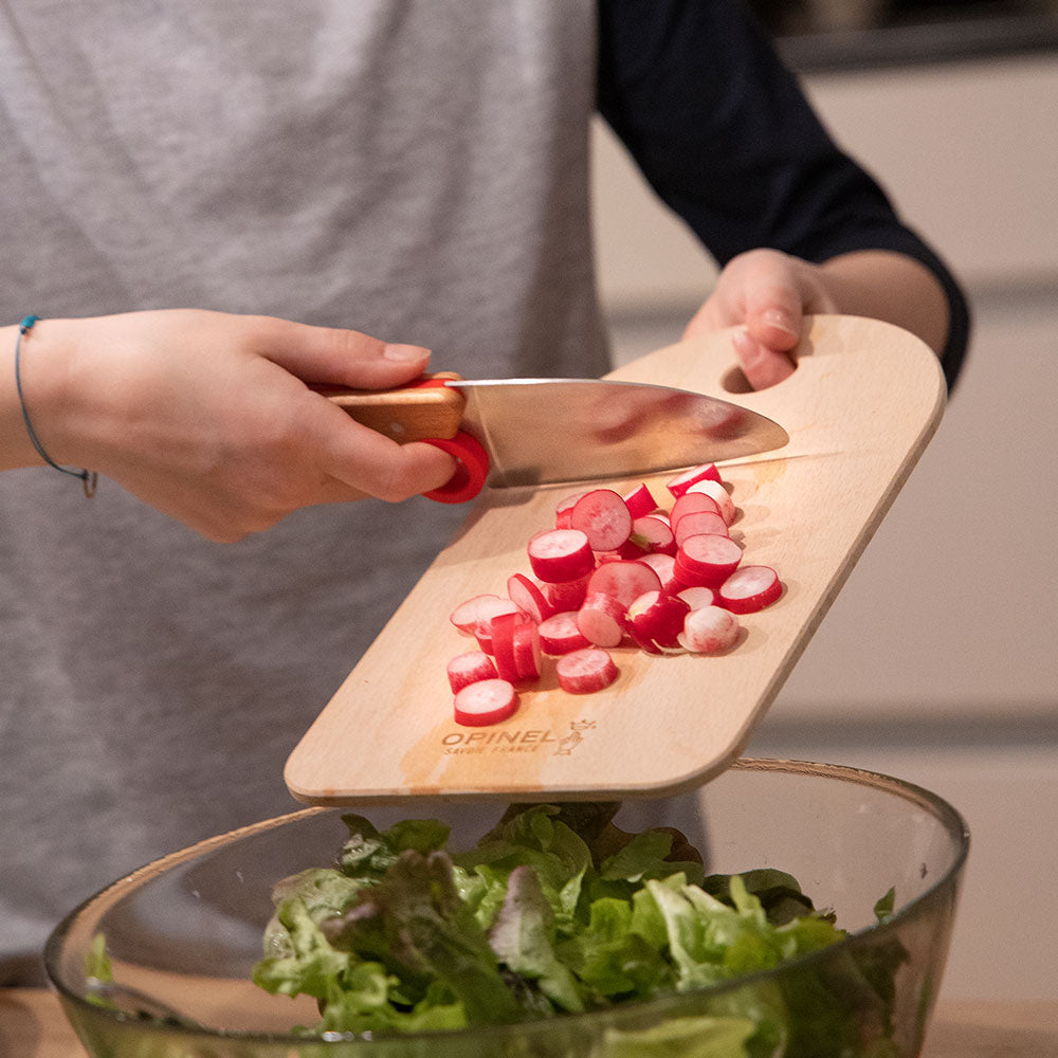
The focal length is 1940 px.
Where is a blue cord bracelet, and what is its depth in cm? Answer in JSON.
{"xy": [25, 415], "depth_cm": 71.5}
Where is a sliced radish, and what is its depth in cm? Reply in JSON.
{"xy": [623, 580], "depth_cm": 65.6}
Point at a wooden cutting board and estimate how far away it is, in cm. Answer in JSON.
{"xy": [650, 697], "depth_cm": 62.0}
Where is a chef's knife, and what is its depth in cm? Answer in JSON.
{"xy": [566, 425], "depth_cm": 73.2}
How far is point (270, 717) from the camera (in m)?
0.94
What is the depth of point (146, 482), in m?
0.74
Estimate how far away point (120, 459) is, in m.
0.73
